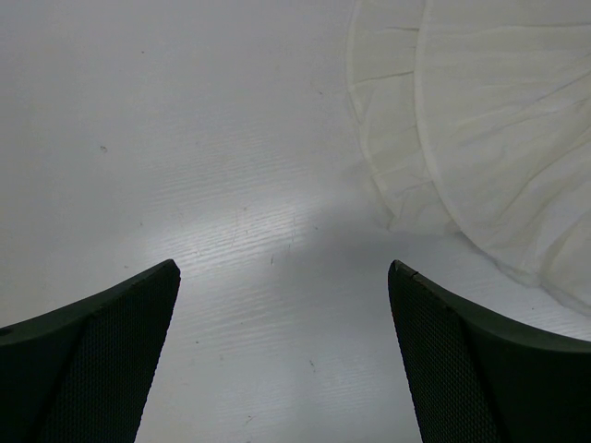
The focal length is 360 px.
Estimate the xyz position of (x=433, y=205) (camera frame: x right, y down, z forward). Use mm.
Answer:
(126, -18, 331)

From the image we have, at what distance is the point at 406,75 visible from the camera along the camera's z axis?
334mm

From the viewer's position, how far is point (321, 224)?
1.106ft

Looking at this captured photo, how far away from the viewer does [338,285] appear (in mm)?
335

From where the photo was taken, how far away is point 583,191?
12.78 inches

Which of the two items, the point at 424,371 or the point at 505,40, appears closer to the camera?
the point at 424,371

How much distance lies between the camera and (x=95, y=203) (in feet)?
1.144

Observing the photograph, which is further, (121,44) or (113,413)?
(121,44)

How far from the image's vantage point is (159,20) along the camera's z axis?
1.142 feet

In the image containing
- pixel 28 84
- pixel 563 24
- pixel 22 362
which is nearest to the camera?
pixel 22 362

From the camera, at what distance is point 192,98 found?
13.59 inches

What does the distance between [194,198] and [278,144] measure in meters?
0.095

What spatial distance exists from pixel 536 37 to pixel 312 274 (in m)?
0.299

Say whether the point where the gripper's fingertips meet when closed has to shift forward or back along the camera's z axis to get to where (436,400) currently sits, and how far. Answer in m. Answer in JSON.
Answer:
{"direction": "back", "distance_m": 0.053}

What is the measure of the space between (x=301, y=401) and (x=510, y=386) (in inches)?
12.04

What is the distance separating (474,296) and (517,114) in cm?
17.1

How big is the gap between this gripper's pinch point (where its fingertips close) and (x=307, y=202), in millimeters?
193

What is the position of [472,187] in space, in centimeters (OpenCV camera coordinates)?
(16.1, -3.4, 32.9)

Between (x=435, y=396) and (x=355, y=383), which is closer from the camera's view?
(x=435, y=396)

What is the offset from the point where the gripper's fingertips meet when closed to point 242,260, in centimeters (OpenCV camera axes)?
(-4.4, 1.7, 19.1)

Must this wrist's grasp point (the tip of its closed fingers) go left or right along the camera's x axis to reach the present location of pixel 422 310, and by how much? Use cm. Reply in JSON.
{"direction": "right", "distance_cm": 4.3}

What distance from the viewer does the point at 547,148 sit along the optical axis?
32.7 centimetres

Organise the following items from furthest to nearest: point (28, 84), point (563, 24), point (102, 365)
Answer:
point (28, 84)
point (563, 24)
point (102, 365)

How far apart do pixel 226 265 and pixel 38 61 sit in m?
0.275

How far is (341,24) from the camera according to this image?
339 millimetres

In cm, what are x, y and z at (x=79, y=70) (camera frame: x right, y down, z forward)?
(-21.1, -15.1, 35.2)

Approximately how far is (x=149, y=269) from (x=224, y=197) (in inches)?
8.59
